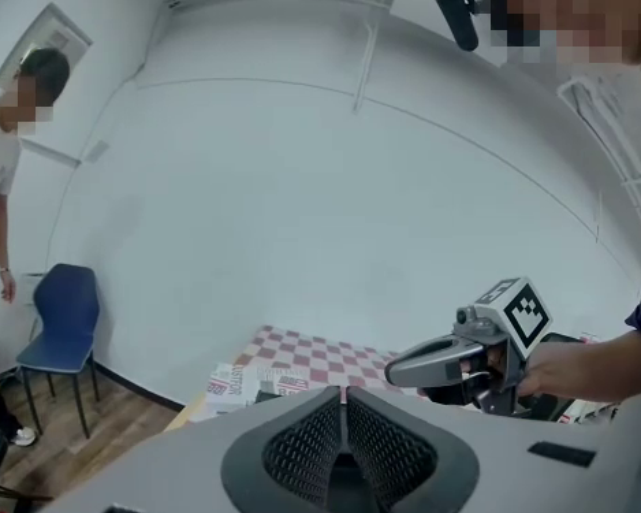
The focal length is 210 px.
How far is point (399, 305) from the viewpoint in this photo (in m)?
1.038

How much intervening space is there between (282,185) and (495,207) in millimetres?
1299

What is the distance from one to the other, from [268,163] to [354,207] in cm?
50.5

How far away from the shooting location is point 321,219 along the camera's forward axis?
3.428 ft

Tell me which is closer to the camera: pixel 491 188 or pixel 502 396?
pixel 502 396

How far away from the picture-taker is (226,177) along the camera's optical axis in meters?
1.052

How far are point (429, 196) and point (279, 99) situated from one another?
40.03 inches

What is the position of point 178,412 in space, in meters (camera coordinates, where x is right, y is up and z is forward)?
(-0.969, -0.980, 1.000)

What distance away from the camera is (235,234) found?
1043mm

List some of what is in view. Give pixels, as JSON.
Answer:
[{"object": "blue chair", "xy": [58, 330]}]

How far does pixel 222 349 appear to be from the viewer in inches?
40.63

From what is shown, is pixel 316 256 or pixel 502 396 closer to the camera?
pixel 502 396

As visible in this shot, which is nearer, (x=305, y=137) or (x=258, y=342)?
(x=258, y=342)

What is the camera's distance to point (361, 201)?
1.048 meters

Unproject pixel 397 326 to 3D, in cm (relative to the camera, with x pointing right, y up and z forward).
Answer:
(41.8, -38.0, 103.6)

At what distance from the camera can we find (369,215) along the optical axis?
41.19 inches

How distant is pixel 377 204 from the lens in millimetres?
1048

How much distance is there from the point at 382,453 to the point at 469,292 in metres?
1.319
